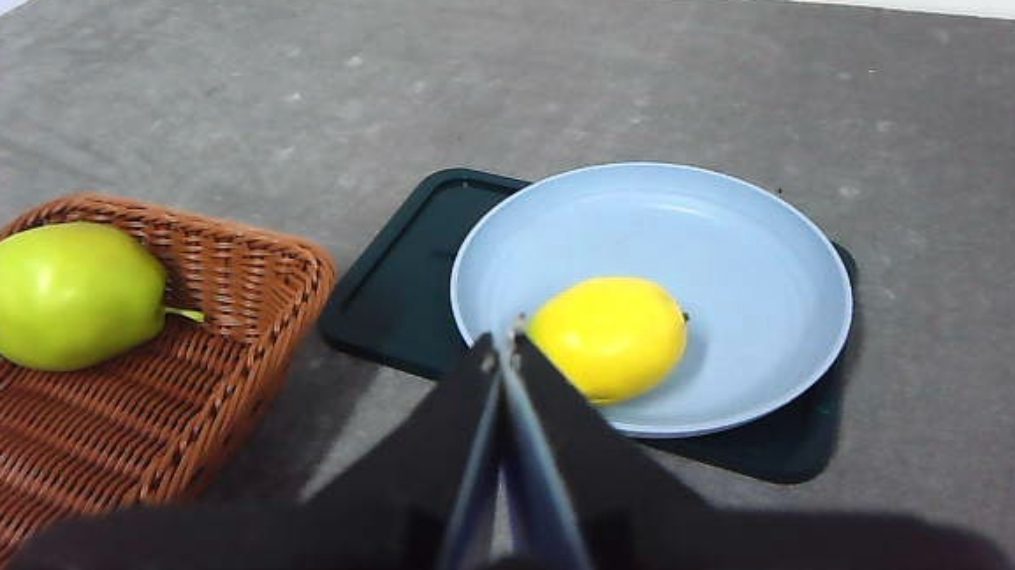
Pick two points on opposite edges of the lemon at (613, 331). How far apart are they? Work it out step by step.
True size ≈ 5.5 cm
Endpoints: (572, 287), (660, 381)
Size in pixels = √((660 - 572)² + (381 - 287)²) = 129 px
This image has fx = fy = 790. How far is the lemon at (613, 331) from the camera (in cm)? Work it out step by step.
Distance from the camera = focal length · true size / size in pixels = 790 · 5.5 / 129 = 33.7 cm
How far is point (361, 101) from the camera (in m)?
0.629
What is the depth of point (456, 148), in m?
0.565
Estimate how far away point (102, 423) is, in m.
0.377
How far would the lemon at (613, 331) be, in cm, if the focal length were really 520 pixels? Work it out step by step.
Distance from the camera = focal length · true size / size in pixels = 520 · 5.5 / 129 = 22.2 cm
